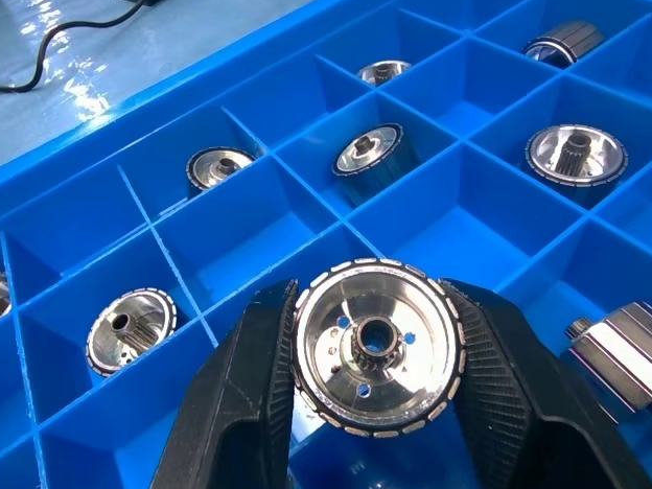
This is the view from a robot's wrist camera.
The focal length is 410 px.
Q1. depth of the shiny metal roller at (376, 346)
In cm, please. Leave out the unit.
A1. 8.8

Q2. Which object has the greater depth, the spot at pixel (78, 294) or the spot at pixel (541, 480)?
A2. spot at pixel (78, 294)

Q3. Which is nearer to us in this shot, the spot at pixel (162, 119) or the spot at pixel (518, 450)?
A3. spot at pixel (518, 450)

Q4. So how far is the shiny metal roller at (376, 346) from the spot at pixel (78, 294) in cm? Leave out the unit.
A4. 11.9

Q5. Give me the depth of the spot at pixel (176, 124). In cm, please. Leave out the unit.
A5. 18.4

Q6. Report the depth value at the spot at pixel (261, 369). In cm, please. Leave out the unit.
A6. 6.6

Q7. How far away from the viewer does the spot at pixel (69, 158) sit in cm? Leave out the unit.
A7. 16.6

